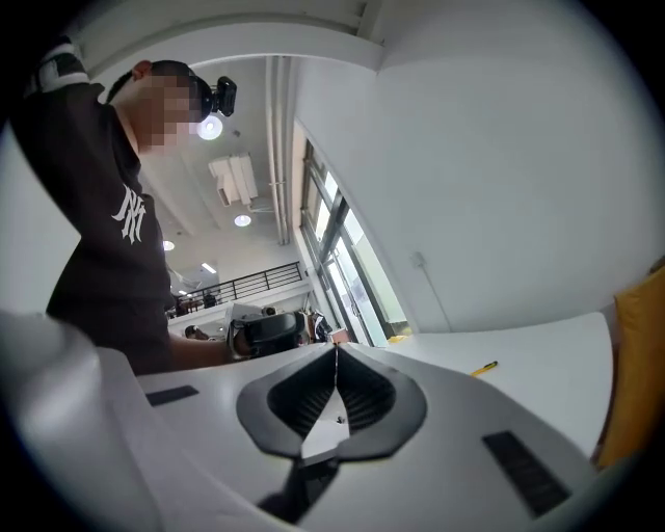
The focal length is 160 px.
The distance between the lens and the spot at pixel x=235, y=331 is 8.4 inches.
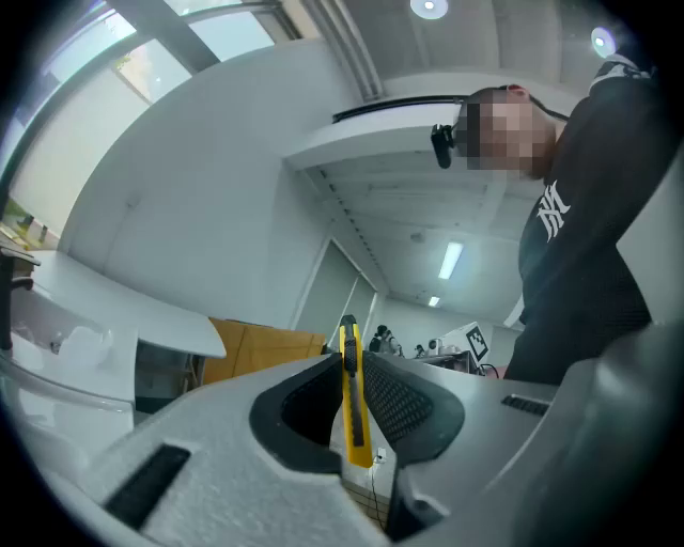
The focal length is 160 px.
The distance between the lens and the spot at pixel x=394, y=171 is 57.4 inches.
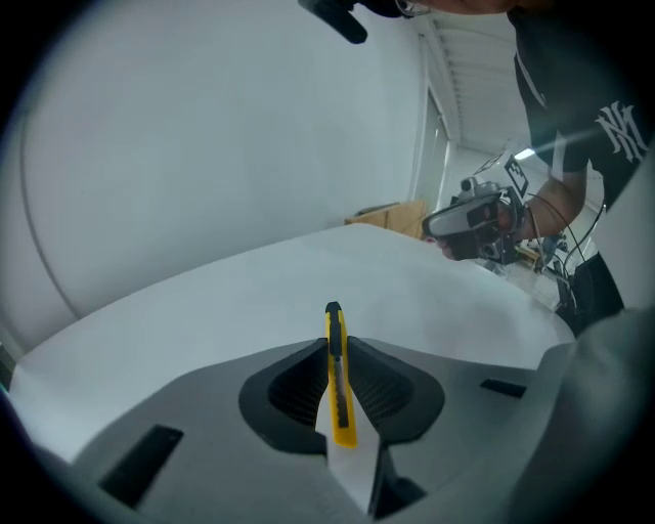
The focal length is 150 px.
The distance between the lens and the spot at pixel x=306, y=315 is 6.8 inches.
